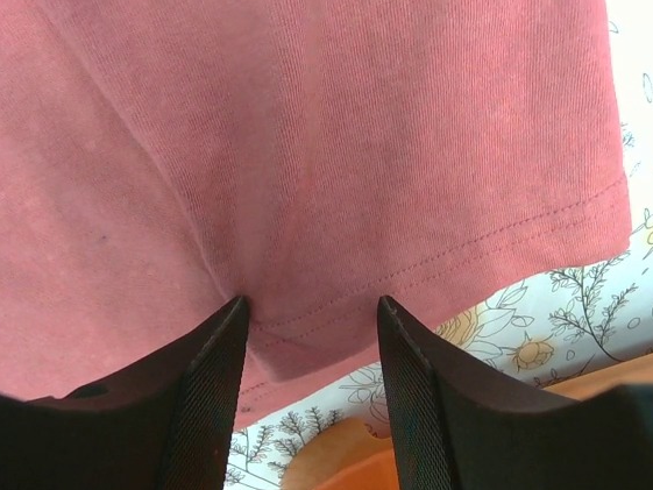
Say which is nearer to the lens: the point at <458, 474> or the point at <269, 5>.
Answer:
point at <458, 474>
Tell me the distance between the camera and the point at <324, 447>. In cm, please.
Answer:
19.4
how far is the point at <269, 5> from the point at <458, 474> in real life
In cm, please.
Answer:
10.0
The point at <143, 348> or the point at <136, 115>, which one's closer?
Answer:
point at <136, 115>
